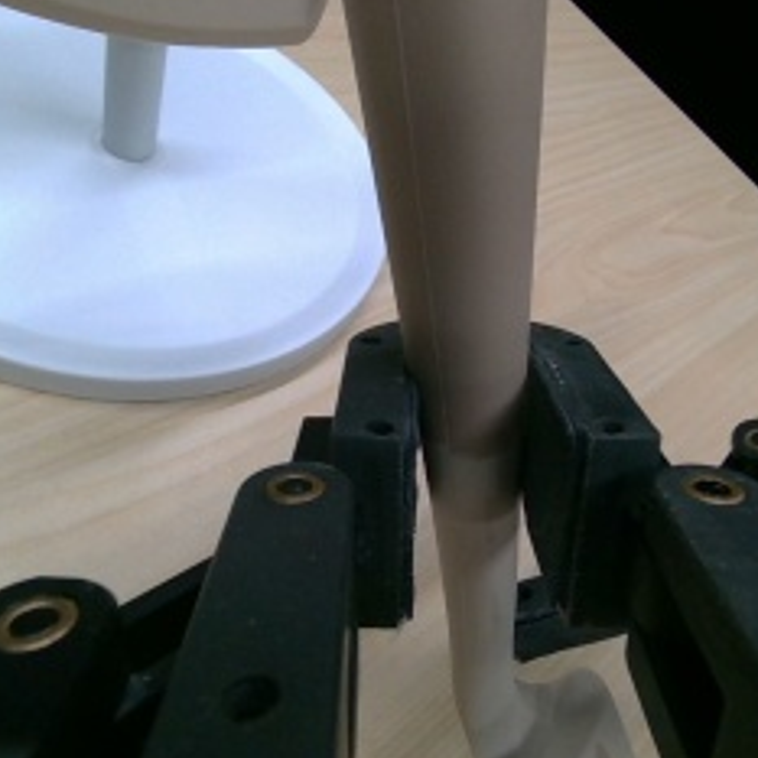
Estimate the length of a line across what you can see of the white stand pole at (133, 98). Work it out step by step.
Real span ≈ 1.8 cm
Endpoints: (107, 98), (162, 100)
Span in pixels = √((162 - 107)² + (100 - 98)²) = 55 px
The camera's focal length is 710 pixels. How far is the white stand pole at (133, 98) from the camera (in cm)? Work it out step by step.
Distance from the camera = focal length × real span / span in pixels = 710 × 1.8 / 55 = 23.2 cm
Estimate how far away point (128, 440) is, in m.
0.211
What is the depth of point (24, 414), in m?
0.203
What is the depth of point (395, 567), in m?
0.086
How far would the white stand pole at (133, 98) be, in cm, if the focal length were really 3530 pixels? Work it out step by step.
Distance from the camera = focal length × real span / span in pixels = 3530 × 1.8 / 55 = 115.5 cm
